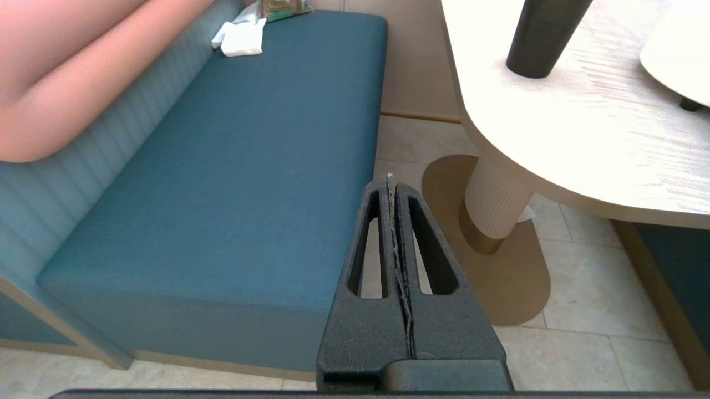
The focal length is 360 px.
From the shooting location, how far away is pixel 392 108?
1.58 meters

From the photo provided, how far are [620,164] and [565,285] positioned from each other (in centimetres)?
86.1

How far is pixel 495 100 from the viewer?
0.44 metres

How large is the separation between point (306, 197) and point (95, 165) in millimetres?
366

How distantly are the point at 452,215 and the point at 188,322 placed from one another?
897 millimetres

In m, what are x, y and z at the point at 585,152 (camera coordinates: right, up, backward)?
(0.248, 0.056, -0.386)

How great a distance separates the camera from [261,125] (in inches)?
31.83

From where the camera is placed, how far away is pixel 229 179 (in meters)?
0.69

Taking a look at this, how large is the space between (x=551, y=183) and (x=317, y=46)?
90.5 cm

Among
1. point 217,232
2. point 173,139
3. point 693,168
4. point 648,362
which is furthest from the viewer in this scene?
point 648,362

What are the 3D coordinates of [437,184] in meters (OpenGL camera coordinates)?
(0.303, 0.071, -1.328)

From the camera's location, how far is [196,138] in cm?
76.5

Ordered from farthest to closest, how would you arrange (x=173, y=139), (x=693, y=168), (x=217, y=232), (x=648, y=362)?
(x=648, y=362), (x=173, y=139), (x=217, y=232), (x=693, y=168)

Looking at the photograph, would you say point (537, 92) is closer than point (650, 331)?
Yes

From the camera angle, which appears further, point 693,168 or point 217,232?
point 217,232

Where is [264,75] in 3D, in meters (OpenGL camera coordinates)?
(-0.238, 0.338, -0.948)

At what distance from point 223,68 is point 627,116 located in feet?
2.94

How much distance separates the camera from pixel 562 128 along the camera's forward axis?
412 mm

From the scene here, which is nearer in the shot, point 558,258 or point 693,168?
point 693,168

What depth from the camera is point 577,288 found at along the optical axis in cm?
109.2

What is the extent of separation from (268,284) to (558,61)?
1.787ft

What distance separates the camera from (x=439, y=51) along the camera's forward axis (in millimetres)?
1361

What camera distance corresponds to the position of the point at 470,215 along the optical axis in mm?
1118
